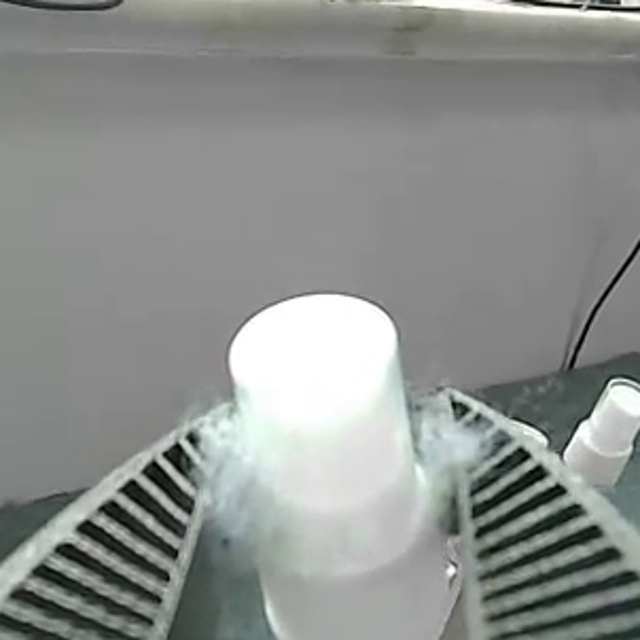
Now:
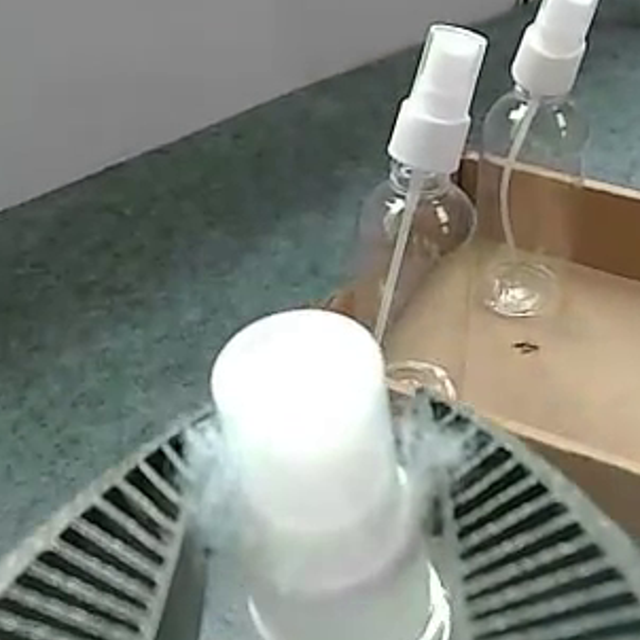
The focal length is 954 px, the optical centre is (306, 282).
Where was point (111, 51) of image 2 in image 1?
[197, 362]
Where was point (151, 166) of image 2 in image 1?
hidden
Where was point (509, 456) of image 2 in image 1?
on the gripper
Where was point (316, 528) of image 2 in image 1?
moved
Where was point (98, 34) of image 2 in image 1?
[190, 347]
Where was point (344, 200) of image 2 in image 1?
hidden
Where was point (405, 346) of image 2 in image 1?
out of view
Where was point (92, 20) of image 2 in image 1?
[187, 333]
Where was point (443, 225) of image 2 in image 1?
hidden
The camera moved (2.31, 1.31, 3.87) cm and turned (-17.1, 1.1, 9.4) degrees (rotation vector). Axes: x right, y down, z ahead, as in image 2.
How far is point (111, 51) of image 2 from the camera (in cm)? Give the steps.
Match in image 1: (197, 362)
Lens distortion: small
Without the rotation = (197, 362) rotated by (17.1, -1.1, -9.4) degrees = (167, 94)
Disparity in x = 167 - 111 = 56 px
Pixels from centre = 167 - 306 = -139 px
Depth = (focal length · move right - pixels from centre · move ahead) / disparity = (954 · 2.31 - (-139) · 3.87) / 56 = (2203.74 - (-537.93)) / 56 = 2741.67 / 56 = 49.0 cm
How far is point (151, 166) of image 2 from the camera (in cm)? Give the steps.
Match in image 1: hidden, so can't triangulate
Depth ≈ 51.7 cm
